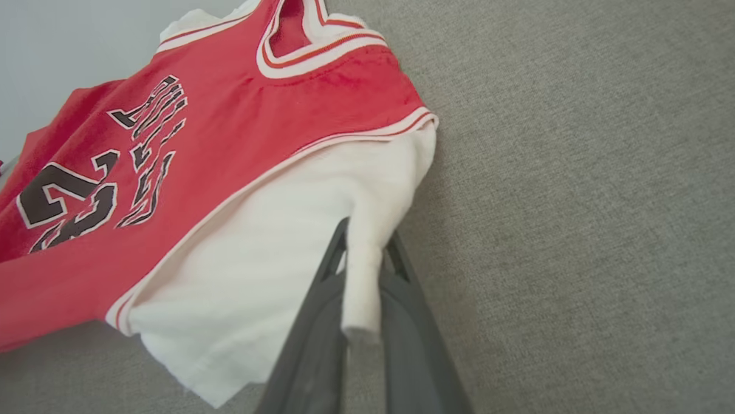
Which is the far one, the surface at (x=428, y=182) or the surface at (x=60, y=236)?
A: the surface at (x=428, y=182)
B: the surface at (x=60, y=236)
B

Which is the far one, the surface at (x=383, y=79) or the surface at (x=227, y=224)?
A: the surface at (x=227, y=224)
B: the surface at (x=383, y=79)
B

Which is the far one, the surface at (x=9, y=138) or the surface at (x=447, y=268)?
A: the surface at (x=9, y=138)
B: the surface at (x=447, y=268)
A

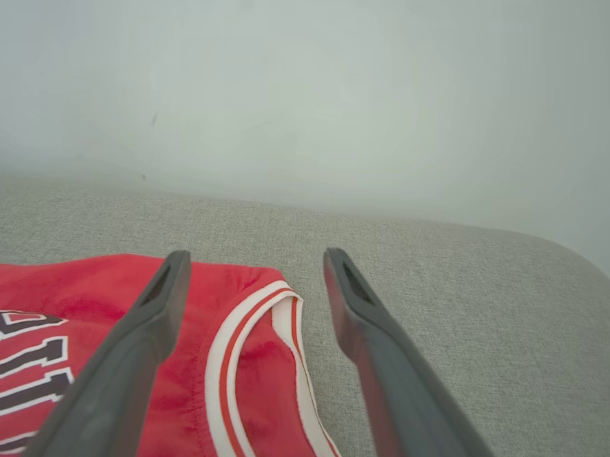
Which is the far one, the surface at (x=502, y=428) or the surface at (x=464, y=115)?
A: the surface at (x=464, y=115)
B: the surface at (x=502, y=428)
A

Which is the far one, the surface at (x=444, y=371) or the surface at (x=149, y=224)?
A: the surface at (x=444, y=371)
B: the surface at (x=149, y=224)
B

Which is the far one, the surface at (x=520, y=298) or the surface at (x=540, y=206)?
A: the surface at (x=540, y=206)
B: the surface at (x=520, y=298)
A

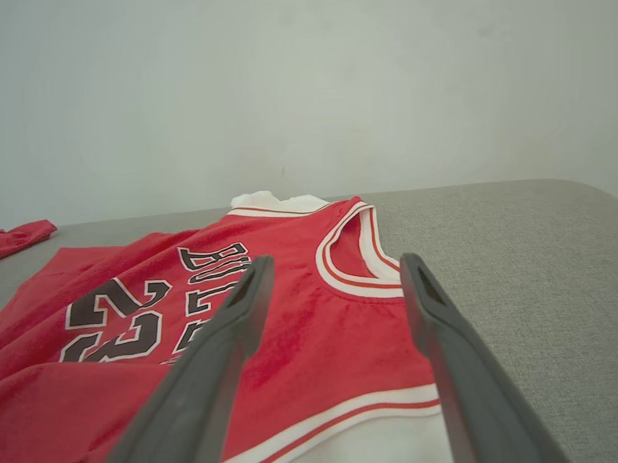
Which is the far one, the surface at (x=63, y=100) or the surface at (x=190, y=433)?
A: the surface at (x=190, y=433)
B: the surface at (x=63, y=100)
B

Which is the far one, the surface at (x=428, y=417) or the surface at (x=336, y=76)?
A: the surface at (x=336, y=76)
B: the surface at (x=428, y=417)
A

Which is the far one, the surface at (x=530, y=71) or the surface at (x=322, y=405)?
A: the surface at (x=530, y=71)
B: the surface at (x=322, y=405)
A

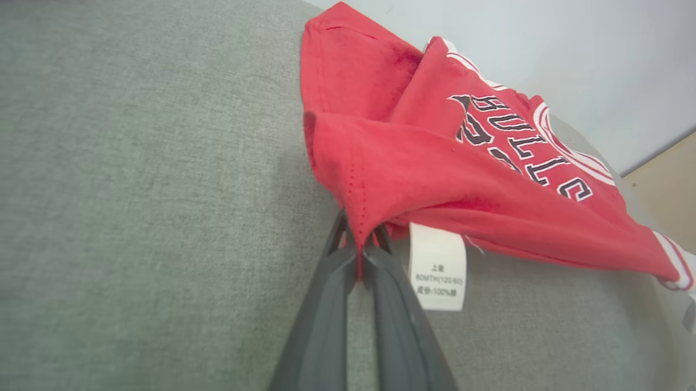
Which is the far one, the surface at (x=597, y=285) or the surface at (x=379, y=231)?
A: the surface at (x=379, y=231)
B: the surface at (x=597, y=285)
B

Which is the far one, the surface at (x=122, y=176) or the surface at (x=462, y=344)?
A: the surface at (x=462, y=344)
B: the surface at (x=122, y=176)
A

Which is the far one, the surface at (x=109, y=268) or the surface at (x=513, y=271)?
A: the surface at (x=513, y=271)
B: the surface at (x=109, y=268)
A

